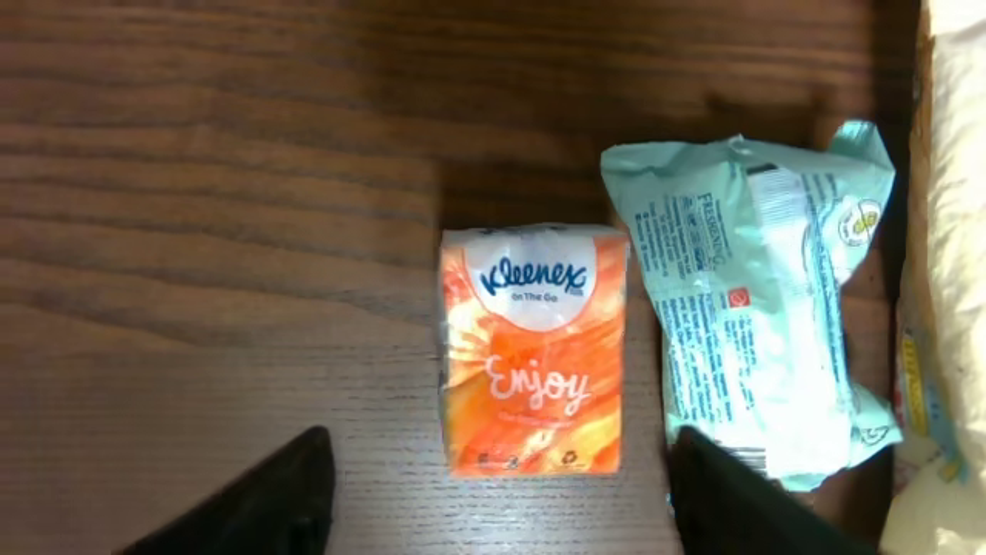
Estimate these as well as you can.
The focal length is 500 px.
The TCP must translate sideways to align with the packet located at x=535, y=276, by 1.1 cm to the right.
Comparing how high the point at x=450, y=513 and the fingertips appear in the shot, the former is lower.
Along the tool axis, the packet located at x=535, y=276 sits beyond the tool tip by 5.1 cm.
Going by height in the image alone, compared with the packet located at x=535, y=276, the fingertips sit lower.
